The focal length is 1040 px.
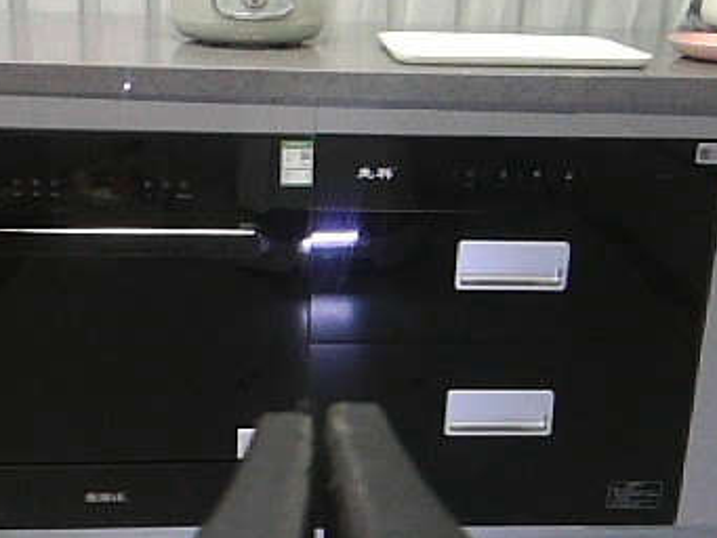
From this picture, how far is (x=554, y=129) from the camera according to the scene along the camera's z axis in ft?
4.74

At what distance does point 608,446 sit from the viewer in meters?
1.63

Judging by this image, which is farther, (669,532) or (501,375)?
(669,532)

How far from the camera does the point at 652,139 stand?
1468mm

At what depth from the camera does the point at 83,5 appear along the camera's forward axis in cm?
193.8

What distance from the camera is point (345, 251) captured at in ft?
4.83

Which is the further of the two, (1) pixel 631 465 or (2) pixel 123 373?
(1) pixel 631 465

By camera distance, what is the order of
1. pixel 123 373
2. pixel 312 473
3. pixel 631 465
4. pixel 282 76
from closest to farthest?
1. pixel 312 473
2. pixel 282 76
3. pixel 123 373
4. pixel 631 465

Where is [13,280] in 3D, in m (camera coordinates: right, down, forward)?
(-0.478, 0.016, 1.423)

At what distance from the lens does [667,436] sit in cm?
163.7

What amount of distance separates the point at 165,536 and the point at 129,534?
0.05m

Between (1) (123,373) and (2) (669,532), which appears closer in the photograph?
(1) (123,373)

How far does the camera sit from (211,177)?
141.3 cm

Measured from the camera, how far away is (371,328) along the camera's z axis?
151.9cm

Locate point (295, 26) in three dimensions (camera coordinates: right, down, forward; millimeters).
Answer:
(-95, -364, 1538)

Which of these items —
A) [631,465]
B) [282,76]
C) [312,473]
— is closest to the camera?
[312,473]

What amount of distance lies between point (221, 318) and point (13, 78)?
0.44 metres

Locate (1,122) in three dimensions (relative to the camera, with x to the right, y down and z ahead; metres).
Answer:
(-0.473, -0.193, 1.351)

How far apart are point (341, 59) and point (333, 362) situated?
44.0 centimetres

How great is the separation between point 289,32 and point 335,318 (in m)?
0.43

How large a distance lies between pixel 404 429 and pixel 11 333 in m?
0.59

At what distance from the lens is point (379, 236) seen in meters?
1.47

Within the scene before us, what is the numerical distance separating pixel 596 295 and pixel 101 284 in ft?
2.34
